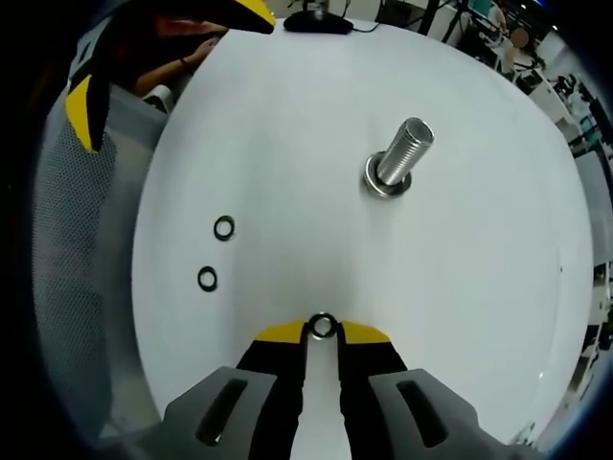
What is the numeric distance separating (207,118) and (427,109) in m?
0.23

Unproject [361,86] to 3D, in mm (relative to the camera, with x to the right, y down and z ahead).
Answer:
(50, -154, 167)

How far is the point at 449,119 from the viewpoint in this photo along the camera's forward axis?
0.16 meters

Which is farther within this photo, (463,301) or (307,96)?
(307,96)

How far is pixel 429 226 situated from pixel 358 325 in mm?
95

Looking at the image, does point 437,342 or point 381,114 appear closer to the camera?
point 437,342

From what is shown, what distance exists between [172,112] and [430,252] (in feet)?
1.00

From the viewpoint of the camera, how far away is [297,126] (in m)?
0.16

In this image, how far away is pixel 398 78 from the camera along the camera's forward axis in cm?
17.2

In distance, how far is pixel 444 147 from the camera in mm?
154

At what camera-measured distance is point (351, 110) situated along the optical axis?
0.523ft

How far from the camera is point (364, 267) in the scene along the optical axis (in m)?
0.14

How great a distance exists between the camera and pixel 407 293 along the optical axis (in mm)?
132

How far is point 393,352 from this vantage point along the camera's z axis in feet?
0.24

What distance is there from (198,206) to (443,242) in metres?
0.20

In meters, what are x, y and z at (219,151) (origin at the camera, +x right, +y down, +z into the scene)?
(-0.081, -0.071, 0.152)
